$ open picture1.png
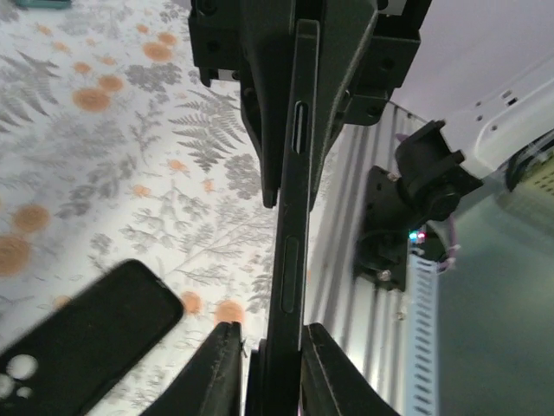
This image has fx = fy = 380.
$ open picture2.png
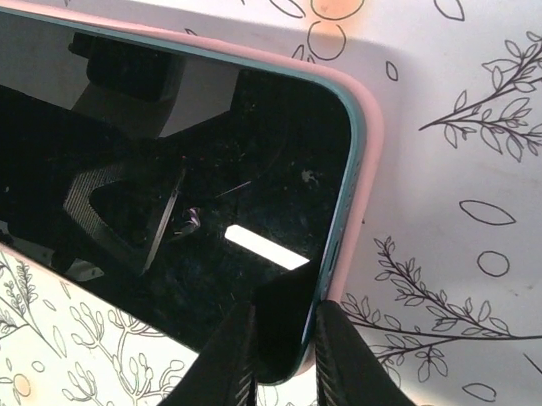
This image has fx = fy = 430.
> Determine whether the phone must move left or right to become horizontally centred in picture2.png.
right
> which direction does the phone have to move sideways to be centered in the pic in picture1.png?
right
